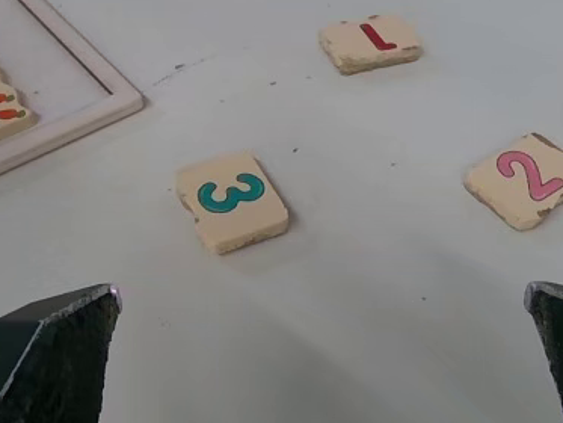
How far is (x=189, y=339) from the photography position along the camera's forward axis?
0.15m

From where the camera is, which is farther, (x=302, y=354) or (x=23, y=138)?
(x=23, y=138)

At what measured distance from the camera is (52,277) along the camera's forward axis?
0.554ft

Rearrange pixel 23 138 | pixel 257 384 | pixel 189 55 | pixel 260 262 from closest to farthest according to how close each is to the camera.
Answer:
pixel 257 384, pixel 260 262, pixel 23 138, pixel 189 55

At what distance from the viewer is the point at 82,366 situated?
0.08 m

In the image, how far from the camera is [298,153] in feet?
0.67

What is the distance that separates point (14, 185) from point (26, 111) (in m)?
0.03

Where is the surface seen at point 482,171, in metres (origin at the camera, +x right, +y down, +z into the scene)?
(0.065, -0.013, 0.196)

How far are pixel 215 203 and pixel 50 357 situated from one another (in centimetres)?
11.6

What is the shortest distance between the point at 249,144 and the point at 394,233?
0.06 m

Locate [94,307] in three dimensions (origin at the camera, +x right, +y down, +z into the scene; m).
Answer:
(-0.029, 0.015, 0.090)

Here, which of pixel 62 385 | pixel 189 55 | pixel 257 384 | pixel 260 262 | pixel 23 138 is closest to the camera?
pixel 62 385

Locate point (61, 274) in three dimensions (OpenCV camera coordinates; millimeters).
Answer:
(-64, 18, 170)

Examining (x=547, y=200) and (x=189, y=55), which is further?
(x=189, y=55)

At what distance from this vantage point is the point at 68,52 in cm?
24.6

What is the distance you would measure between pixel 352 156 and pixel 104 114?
9.1cm

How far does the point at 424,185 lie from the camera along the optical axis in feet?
0.63

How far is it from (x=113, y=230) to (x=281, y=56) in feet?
0.34

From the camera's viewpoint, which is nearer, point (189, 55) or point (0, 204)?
point (0, 204)

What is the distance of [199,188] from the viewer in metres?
0.19

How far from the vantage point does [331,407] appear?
0.460 feet

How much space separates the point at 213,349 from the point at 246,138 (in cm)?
8.4

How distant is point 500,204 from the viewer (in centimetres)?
18.6
